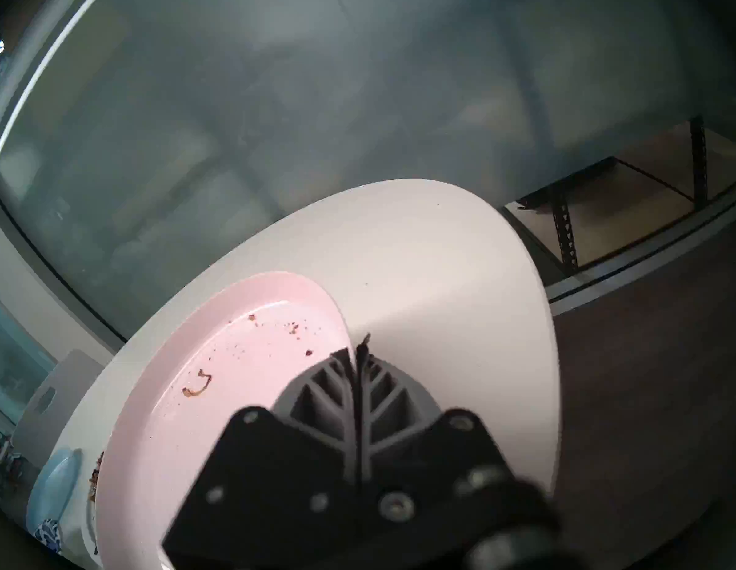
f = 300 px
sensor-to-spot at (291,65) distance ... 24.5 in
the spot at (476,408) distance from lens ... 6.3 in
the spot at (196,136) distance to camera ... 27.9 in
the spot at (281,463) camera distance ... 2.4 in
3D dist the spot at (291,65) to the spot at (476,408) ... 30.4 in
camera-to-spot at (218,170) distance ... 30.1 in
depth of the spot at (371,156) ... 29.5 in
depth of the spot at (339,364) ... 4.4 in
